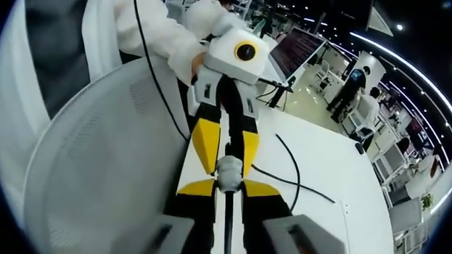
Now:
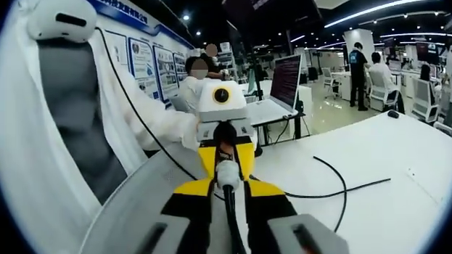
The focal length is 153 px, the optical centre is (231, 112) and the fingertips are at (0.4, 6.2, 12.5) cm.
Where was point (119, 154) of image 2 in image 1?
[89, 52]
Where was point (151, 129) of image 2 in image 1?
[144, 32]
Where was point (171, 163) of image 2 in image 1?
[148, 75]
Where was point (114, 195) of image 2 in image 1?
[68, 107]
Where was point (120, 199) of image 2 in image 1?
[74, 113]
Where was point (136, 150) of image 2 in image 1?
[111, 50]
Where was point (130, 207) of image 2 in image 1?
[83, 125]
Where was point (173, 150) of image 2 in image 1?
[154, 63]
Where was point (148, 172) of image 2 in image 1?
[117, 82]
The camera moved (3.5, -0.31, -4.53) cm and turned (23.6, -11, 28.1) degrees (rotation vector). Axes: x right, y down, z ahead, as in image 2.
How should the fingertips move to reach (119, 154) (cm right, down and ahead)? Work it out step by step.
Match in image 1: (89, 52)
Lens distortion: too large to triangulate
Depth ≈ 21.3 cm
Right of the camera ≈ -20.1 cm
Down from the camera ≈ 7.6 cm
From the fingertips = (right, down, depth) − fingertips = (-20.1, 7.6, 21.3) − (0.4, 6.2, 12.5) = (-20.5, 1.4, 8.8) cm
Between the fingers? no
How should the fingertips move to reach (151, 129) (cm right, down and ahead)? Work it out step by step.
Match in image 1: (144, 32)
Lens distortion: too large to triangulate
Depth ≈ 31.7 cm
Right of the camera ≈ -18.2 cm
Down from the camera ≈ 3.9 cm
From the fingertips = (right, down, depth) − fingertips = (-18.2, 3.9, 31.7) − (0.4, 6.2, 12.5) = (-18.6, -2.3, 19.2) cm
Between the fingers? no
